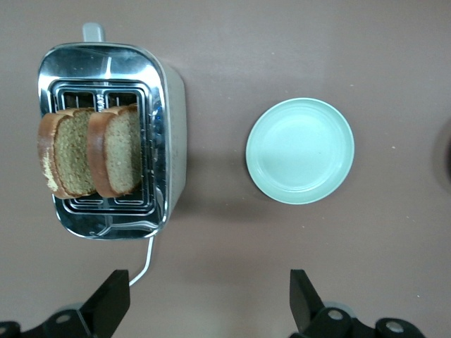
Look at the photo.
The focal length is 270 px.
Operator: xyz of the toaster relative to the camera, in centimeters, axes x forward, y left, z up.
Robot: (31.1, 14.9, 11.2)
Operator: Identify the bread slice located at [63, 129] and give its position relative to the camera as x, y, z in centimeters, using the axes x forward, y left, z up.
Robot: (29.8, 18.0, 4.6)
